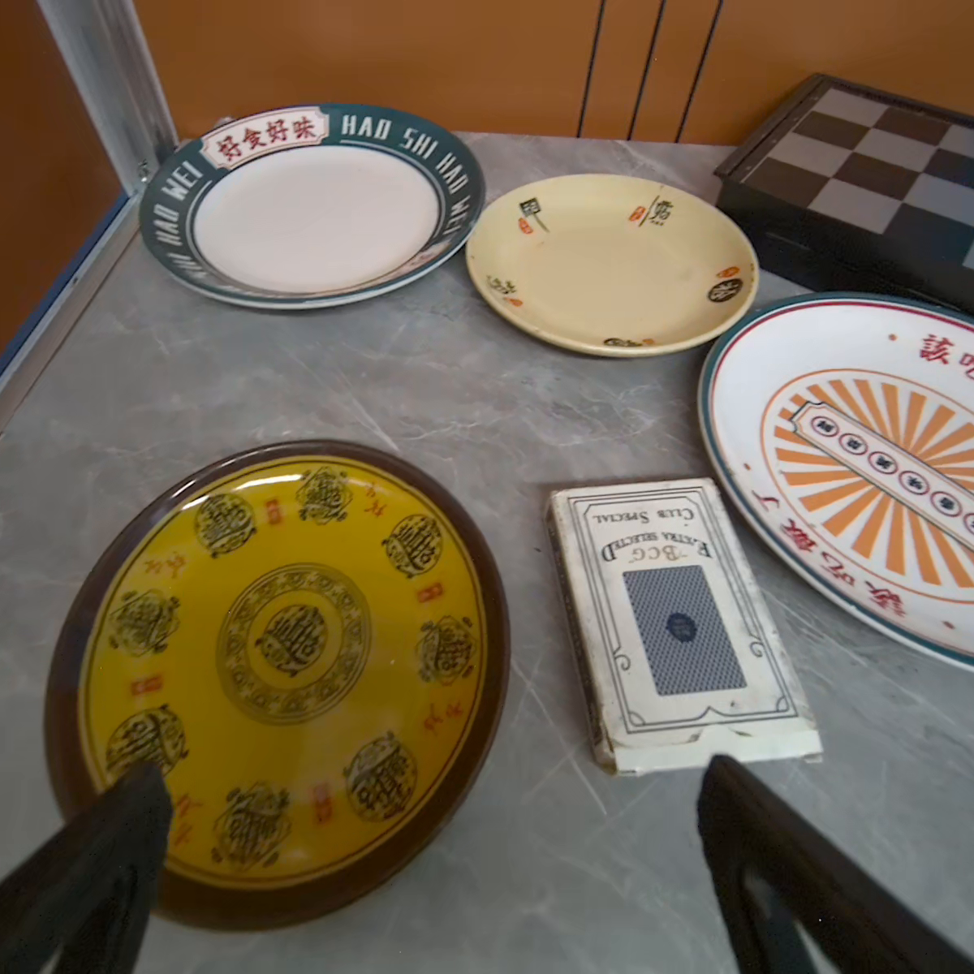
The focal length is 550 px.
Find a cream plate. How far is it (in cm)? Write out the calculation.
Location: (609, 261)
Edges: (467, 265), (756, 265)
Size in the image = 756 - 467 = 289 px
True size ≈ 14.9 cm
Distance from the camera = focal length * true size / size in the image = 550 * 14.9 / 289 = 28.4 cm
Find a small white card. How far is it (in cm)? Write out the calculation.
Location: (685, 667)
Edges: (575, 645), (765, 607)
Size in the image = sqrt((765 - 575)^2 + (645 - 607)^2) = 194 px
True size ≈ 6.6 cm
Distance from the camera = focal length * true size / size in the image = 550 * 6.6 / 194 = 18.7 cm
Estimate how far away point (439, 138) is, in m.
0.353
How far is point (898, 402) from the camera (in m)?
0.250
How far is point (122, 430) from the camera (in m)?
0.249
